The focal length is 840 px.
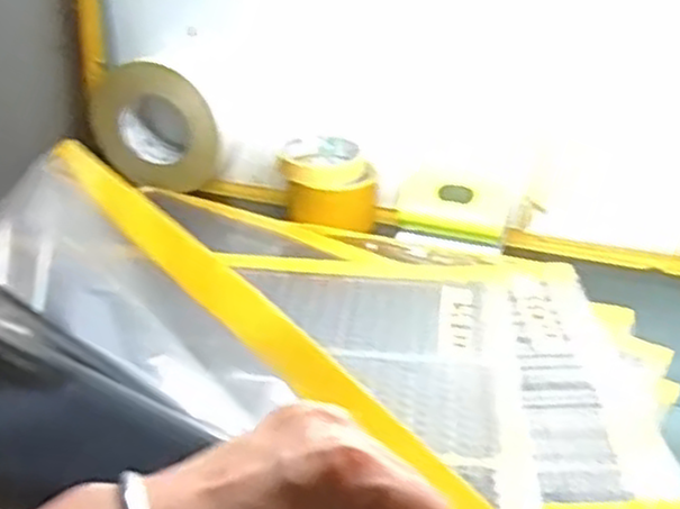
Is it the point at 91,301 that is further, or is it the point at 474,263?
the point at 474,263

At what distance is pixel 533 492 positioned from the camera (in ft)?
1.702

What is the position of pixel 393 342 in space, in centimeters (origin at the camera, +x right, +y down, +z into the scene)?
(4.4, 7.0, 66.9)

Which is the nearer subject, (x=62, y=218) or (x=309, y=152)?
(x=62, y=218)

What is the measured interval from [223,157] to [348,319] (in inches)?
11.33

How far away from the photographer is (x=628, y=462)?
54.0cm

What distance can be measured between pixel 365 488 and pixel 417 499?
0.066 feet

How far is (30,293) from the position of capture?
0.635 metres

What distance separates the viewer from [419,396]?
0.600 meters

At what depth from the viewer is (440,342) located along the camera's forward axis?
0.664m

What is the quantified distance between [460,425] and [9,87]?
2.856ft

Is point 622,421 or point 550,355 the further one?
point 550,355

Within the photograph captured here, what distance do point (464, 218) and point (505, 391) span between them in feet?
0.774

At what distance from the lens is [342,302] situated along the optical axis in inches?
28.26

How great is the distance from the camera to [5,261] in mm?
630

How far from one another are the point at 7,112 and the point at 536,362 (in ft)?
2.804

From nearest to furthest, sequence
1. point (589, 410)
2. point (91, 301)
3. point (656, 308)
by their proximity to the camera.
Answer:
point (91, 301), point (589, 410), point (656, 308)

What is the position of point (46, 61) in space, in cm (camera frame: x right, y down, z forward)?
(-41.1, -27.2, 119.4)

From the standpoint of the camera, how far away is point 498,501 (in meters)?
0.509

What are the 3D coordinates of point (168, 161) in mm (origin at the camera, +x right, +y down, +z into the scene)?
(-185, -101, 916)

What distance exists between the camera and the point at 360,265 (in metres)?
0.775

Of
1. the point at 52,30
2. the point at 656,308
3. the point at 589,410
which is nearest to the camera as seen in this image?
the point at 589,410

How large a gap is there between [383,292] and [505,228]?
0.146 meters
